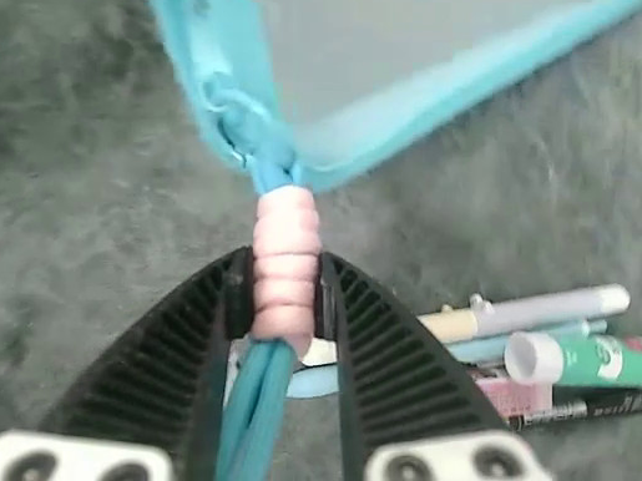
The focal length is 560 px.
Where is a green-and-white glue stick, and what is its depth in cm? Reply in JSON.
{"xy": [602, 361], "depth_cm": 22.6}
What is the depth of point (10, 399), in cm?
21.2
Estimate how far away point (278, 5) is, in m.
0.22
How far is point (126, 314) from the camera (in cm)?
21.7
